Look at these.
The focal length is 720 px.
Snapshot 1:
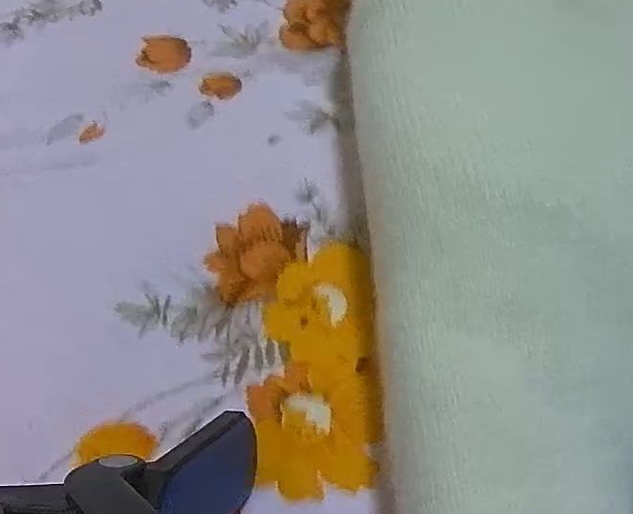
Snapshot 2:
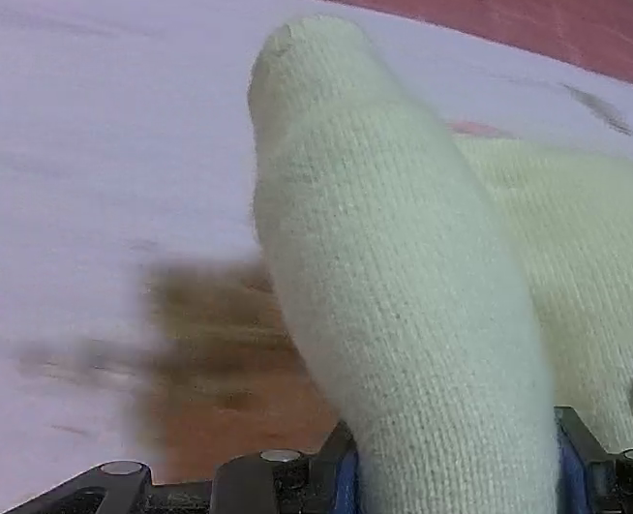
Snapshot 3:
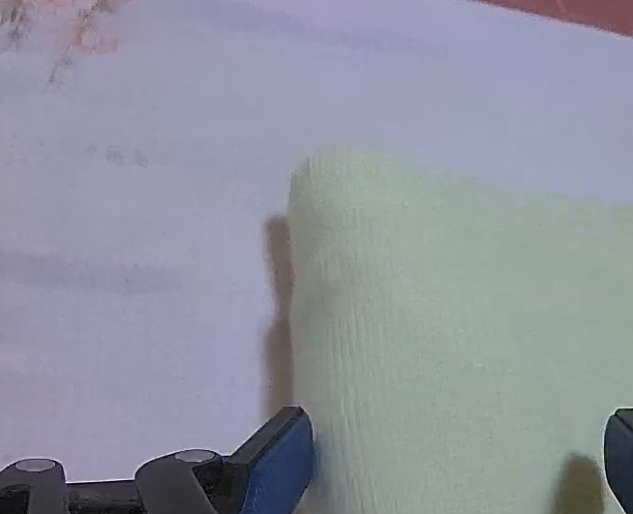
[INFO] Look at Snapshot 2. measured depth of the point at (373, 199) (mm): 136
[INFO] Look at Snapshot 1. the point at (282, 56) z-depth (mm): 267
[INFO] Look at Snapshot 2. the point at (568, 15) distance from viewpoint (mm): 1373
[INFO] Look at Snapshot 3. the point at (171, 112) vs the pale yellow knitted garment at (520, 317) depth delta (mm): 120
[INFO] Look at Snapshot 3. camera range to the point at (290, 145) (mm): 305
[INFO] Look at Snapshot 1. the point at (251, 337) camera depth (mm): 183
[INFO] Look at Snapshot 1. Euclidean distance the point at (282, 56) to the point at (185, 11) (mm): 52
